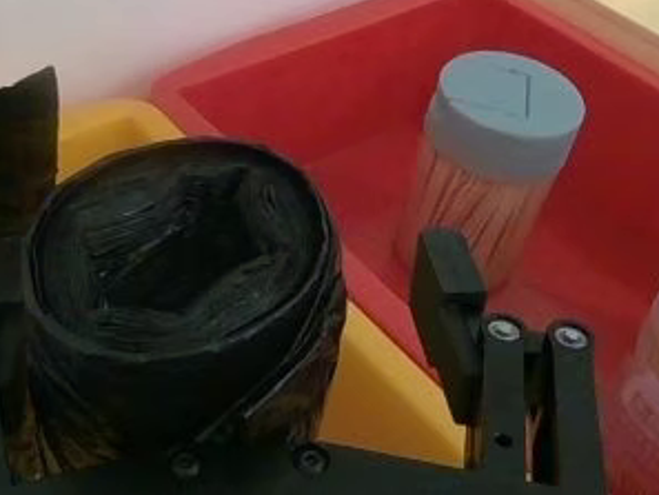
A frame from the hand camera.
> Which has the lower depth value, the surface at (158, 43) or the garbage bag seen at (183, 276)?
The garbage bag seen at (183, 276) is the nearer one.
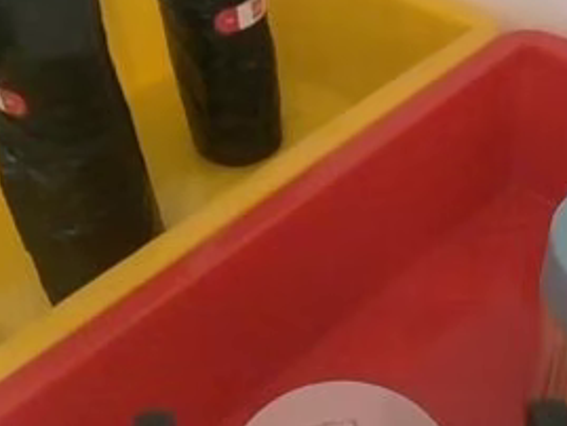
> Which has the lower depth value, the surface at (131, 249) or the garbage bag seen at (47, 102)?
The garbage bag seen at (47, 102) is the nearer one.
